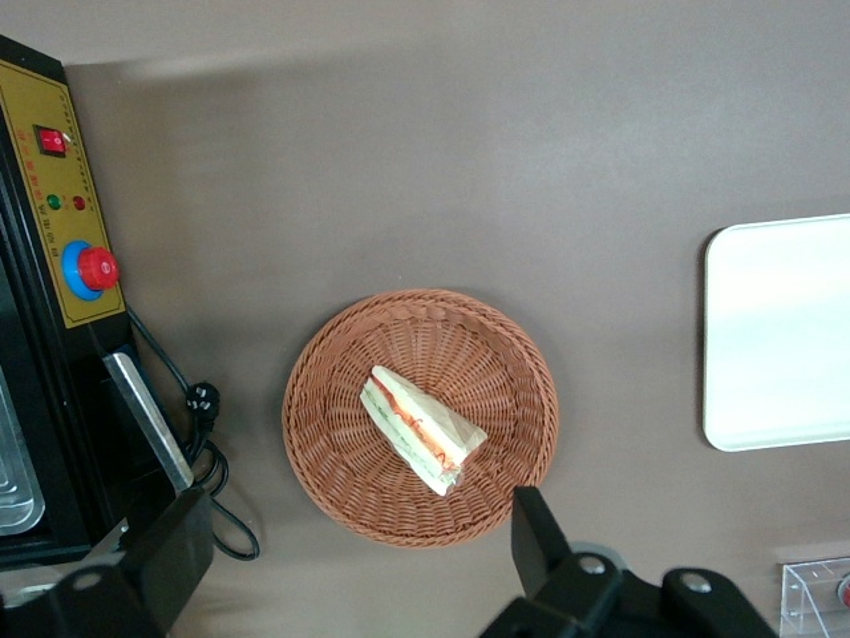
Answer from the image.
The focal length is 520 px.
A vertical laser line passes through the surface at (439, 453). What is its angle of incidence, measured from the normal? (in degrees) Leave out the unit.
40

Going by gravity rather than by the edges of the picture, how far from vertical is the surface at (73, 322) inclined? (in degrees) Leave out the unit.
2

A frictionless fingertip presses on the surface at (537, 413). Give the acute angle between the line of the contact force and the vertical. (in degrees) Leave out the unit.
60

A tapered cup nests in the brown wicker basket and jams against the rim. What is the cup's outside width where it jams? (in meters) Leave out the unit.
0.274

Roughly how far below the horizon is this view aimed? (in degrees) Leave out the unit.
79

